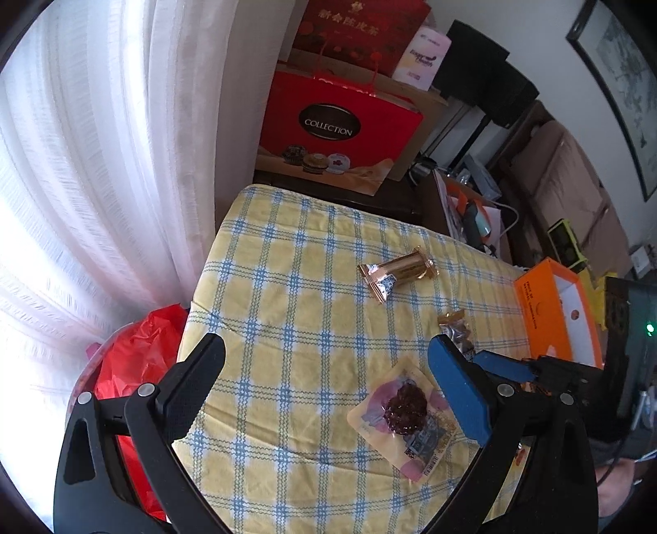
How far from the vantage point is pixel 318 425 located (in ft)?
0.503

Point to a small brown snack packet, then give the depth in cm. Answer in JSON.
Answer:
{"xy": [454, 328], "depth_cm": 22.6}

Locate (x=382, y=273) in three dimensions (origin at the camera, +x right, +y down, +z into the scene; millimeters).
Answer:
(48, 7, 216)

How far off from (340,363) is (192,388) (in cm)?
13.1

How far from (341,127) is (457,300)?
0.362 meters

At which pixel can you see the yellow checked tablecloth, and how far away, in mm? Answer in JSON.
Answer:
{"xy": [288, 296], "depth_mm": 202}

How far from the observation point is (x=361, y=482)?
0.134 metres

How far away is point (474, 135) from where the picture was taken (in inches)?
28.99

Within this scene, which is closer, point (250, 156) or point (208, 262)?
point (208, 262)

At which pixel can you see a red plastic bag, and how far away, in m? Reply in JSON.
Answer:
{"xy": [135, 361], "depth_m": 0.209}

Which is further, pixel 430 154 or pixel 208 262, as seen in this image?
pixel 430 154

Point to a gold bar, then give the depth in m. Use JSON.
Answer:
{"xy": [398, 272], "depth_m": 0.220}

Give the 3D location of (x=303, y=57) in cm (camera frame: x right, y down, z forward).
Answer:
(-4.4, -40.0, 36.5)

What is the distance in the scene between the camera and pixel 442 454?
15.7 centimetres

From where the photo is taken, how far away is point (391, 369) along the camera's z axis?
19.1 cm

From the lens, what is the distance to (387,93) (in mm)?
402

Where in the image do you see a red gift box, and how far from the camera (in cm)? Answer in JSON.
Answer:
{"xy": [341, 127], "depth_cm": 42.6}

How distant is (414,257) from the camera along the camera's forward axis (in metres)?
0.238

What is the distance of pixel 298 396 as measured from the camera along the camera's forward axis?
16.3cm

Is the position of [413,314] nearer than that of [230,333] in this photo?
No

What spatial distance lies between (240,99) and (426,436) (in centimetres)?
38.0

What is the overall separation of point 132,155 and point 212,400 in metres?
0.176
